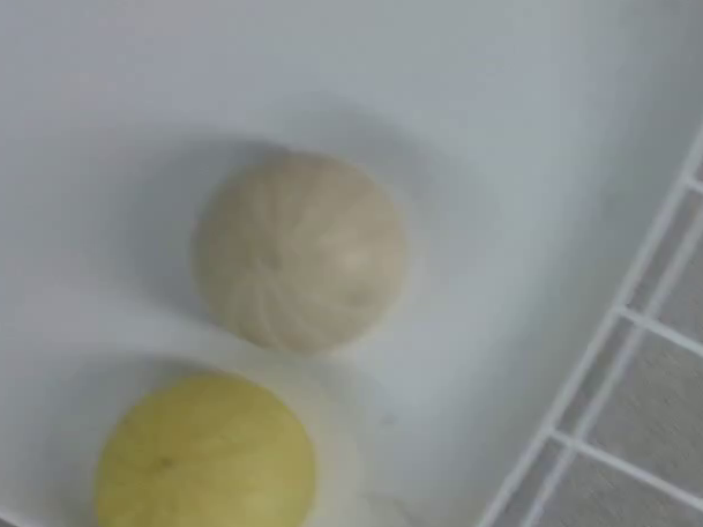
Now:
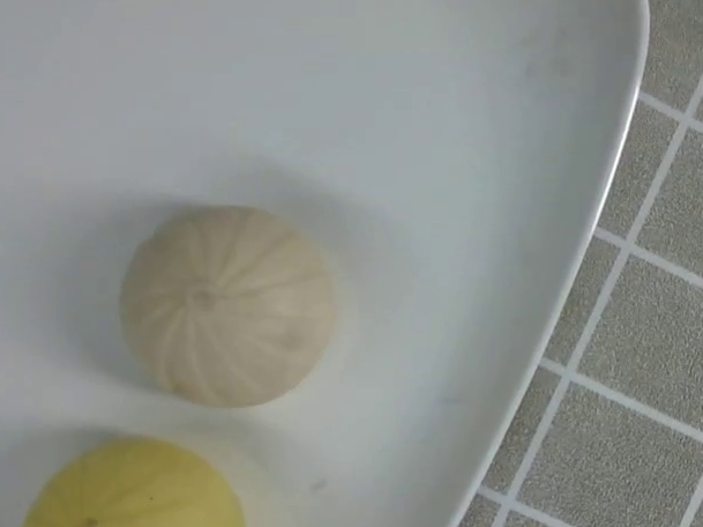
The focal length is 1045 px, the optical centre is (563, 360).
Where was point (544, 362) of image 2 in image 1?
[620, 311]
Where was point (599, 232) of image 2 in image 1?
[689, 183]
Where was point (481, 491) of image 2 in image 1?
[548, 434]
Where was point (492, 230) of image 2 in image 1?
[570, 170]
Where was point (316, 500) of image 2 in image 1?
[388, 440]
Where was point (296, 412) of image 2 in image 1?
[368, 351]
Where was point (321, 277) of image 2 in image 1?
[395, 221]
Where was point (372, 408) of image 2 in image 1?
[444, 350]
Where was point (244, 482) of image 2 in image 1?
[317, 419]
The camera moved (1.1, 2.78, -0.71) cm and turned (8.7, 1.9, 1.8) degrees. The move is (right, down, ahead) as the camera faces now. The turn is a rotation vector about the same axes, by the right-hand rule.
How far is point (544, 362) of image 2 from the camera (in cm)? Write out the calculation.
Same point in image 1: (620, 311)
Lens distortion: small
Corrected for the turn = (620, 311) rotated by (-8.7, -1.9, -1.8) degrees = (586, 469)
Shift in y = 469 - 362 = 107 px
Pixels from centre = 469 - 360 = 109 px
Depth = (focal length × move down - pixels from centre × move ahead) / shift = (1045 × 2.78 - 109 × (-0.71)) / 107 = (2905.1 - (-77.39)) / 107 = 2982.49 / 107 = 27.9 cm
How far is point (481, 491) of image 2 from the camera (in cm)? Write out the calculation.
Same point in image 1: (548, 434)
Lens distortion: small
Corrected for the turn = (548, 434) rotated by (-8.7, -1.9, -1.8) degrees = (517, 598)
Shift in y = 598 - 491 = 107 px
Pixels from centre = 598 - 360 = 238 px
Depth = (focal length × move down - pixels from centre × move ahead) / shift = (1045 × 2.78 - 238 × (-0.71)) / 107 = (2905.1 - (-168.98)) / 107 = 3074.08 / 107 = 28.7 cm
